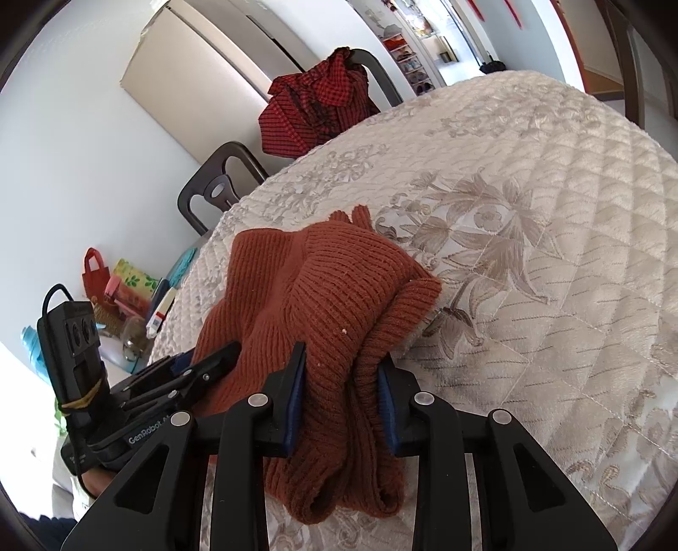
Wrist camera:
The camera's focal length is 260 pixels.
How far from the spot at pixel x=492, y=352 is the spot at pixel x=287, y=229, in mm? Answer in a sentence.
The spot at pixel x=492, y=352 lies at a distance from the spot at pixel x=287, y=229 of about 271 mm.
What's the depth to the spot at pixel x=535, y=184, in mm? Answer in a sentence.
The distance from the camera to the spot at pixel x=535, y=184 is 126 mm.
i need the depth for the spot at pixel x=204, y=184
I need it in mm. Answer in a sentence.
The camera sees the spot at pixel x=204, y=184 at a depth of 761 mm.
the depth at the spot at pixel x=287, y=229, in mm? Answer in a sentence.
The scene depth at the spot at pixel x=287, y=229 is 314 mm.
